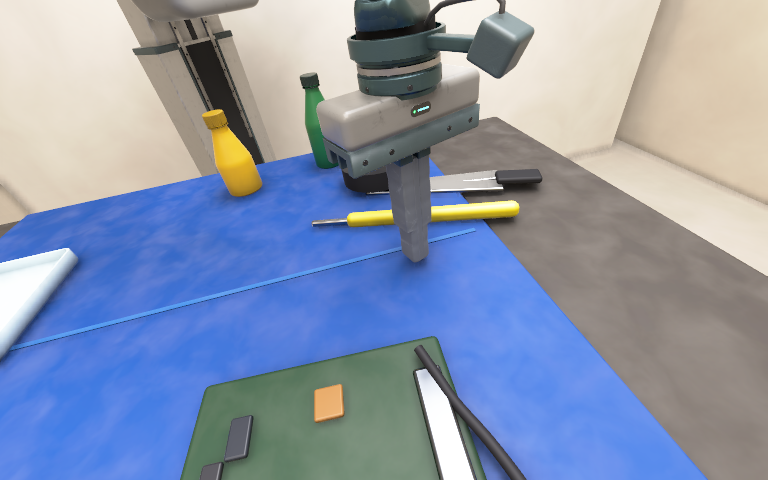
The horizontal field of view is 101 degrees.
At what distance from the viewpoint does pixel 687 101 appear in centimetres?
163.3

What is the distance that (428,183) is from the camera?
0.977 ft

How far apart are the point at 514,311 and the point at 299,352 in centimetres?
20.0

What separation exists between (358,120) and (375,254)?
0.618 ft

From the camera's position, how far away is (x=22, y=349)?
334mm

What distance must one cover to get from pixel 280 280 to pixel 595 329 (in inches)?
12.38

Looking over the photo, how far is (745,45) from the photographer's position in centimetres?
136.9

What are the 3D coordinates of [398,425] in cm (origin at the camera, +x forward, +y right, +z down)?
(22.3, 1.0, 12.9)

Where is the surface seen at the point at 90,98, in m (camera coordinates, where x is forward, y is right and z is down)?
(1.243, -1.143, -0.551)

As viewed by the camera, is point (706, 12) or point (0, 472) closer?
point (0, 472)

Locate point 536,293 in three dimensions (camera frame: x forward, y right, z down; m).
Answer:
(0.306, 0.146, 0.051)

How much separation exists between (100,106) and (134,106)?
0.387ft

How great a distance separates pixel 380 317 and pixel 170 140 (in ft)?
4.989

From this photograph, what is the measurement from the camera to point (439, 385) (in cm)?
23.3

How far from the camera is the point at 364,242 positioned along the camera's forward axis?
0.399m

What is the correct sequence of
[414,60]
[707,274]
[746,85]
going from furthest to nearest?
[746,85] > [707,274] > [414,60]

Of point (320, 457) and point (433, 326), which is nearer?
point (320, 457)

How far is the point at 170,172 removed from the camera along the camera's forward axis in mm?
1476

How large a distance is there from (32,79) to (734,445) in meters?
1.934

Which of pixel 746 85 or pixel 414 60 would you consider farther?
pixel 746 85

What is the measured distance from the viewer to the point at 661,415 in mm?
221

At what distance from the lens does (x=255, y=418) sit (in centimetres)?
23.9

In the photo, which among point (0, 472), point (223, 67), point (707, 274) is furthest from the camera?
point (223, 67)
